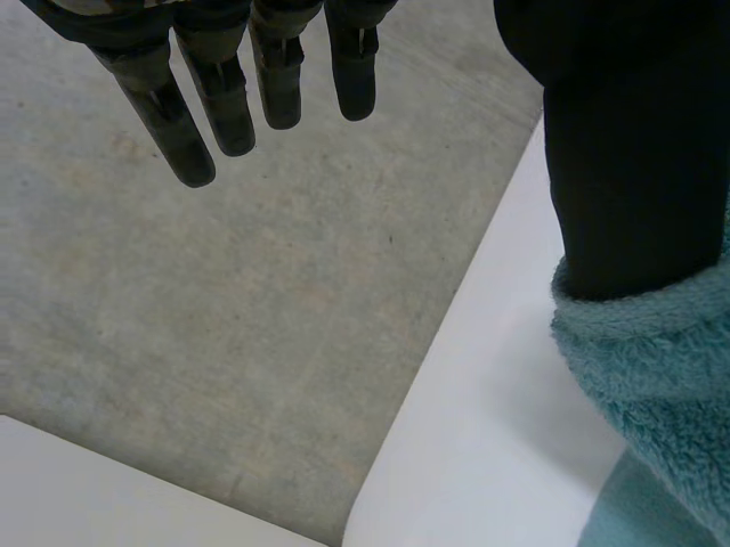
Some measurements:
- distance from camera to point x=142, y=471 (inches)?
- 20 inches
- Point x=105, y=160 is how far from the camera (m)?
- 0.49 metres
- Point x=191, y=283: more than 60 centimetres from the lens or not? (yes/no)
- No
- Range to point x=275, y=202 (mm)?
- 512 millimetres
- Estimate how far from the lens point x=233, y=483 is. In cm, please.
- 52 centimetres
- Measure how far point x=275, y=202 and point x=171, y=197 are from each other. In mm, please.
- 114 millimetres
